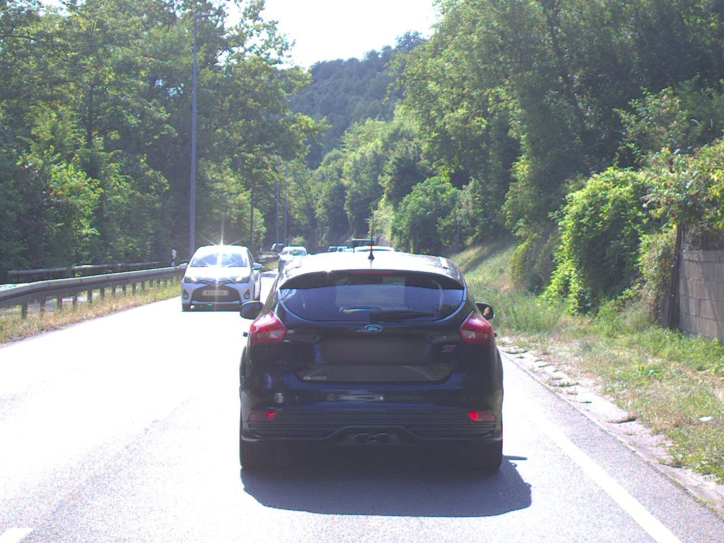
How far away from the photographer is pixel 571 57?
50.3 meters

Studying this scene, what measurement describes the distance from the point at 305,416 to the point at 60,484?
64.2 inches

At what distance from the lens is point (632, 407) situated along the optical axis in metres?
16.0

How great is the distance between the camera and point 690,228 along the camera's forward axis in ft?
84.3

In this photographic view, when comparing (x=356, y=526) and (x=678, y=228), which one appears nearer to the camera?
(x=356, y=526)

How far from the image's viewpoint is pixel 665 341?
25433mm

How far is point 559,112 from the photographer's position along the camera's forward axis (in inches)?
1963

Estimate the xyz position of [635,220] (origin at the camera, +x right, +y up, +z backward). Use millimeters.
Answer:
(4921, 922, -31426)

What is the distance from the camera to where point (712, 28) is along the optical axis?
171ft

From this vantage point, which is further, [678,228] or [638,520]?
[678,228]

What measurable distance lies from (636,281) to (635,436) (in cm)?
1651

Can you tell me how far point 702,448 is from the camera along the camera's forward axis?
42.2 ft

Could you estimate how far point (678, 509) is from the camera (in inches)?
400

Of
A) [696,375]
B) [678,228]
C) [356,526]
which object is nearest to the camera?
[356,526]

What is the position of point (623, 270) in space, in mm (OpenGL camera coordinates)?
(4732, 13, -31558)

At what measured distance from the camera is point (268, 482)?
11.4 metres

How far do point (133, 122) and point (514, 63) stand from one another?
2963cm

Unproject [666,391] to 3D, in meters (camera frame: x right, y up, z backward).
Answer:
(3.08, -1.21, -17.61)

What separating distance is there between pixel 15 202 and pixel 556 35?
52.5ft

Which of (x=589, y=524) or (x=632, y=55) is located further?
(x=632, y=55)

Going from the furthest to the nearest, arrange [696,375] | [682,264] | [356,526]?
[682,264], [696,375], [356,526]

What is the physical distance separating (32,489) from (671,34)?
132 feet

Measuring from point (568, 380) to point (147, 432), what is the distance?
22.2ft
